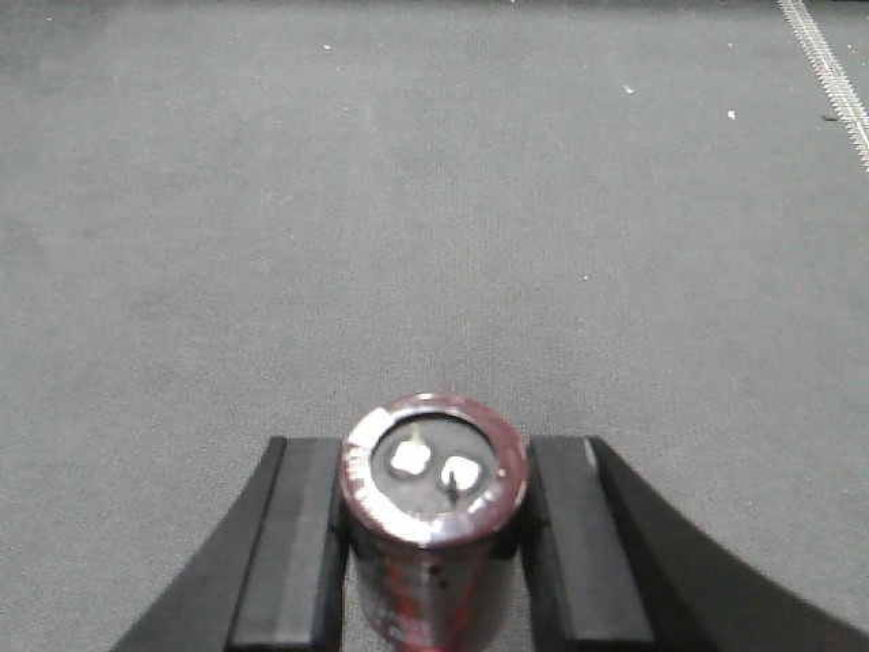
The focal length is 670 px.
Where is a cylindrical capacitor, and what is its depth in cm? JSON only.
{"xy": [432, 474], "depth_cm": 9.9}
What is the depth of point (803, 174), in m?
0.60
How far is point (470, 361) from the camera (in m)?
0.47
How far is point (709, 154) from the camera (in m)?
0.62
